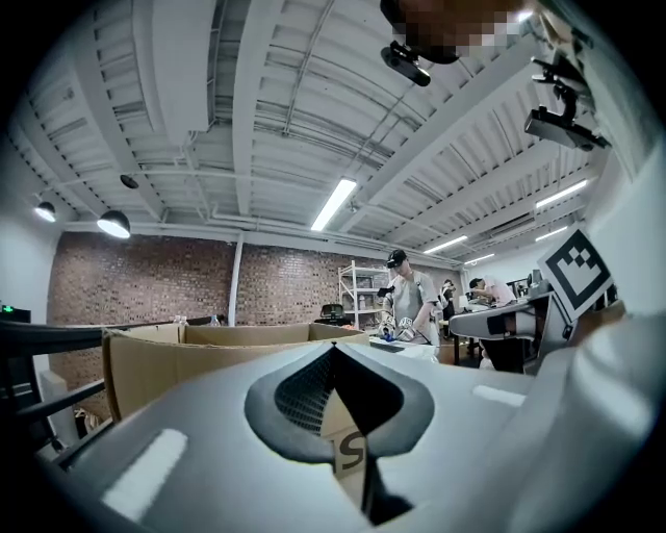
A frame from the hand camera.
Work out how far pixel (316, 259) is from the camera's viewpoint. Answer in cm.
Close to 346.7 cm.
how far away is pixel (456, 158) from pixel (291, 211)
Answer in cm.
About 296.7 cm, straight-line.
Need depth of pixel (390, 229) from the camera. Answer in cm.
385.1 cm or so.
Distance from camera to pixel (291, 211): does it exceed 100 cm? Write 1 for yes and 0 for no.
1
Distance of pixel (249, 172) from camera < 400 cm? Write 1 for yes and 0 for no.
1
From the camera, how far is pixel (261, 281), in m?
Somewhere near 2.847 m.
